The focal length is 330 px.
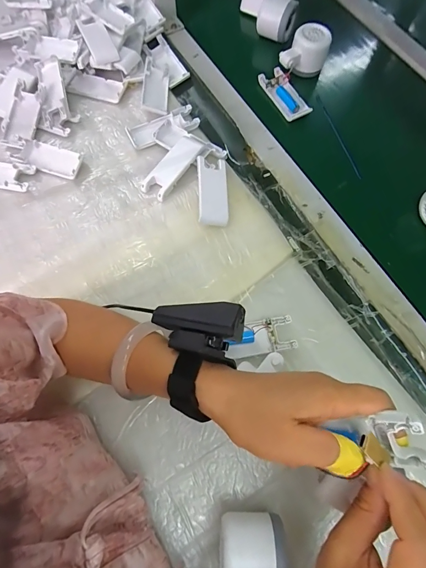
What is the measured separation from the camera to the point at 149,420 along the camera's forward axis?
0.355 metres

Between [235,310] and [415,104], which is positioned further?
[415,104]

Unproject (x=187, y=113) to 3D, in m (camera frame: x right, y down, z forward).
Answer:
(-0.039, -0.260, 0.503)

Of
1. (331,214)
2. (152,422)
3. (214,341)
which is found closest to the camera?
(214,341)

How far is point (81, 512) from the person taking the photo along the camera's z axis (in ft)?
0.757

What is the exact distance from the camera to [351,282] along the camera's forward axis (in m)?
0.420

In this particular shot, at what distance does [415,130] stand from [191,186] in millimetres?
607

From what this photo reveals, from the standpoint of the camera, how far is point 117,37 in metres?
0.518

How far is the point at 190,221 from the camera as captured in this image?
424 mm

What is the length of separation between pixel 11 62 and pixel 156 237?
1.286 ft

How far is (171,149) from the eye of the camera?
462 mm

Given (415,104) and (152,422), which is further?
(415,104)

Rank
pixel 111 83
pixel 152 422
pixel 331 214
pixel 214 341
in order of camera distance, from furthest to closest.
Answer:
pixel 111 83
pixel 331 214
pixel 152 422
pixel 214 341

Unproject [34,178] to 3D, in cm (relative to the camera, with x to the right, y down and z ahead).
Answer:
(-24.7, -14.6, 45.5)

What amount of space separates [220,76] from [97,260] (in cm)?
37.3

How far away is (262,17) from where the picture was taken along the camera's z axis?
1.855 feet

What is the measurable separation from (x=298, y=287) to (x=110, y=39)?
0.485m

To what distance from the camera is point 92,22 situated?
52.4cm

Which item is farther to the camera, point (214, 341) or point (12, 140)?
point (12, 140)

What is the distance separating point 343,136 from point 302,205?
18.70 inches

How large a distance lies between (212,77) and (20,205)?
37.2cm

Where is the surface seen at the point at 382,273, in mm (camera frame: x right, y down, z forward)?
(220, -13, 429)

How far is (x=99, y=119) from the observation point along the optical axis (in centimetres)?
49.5
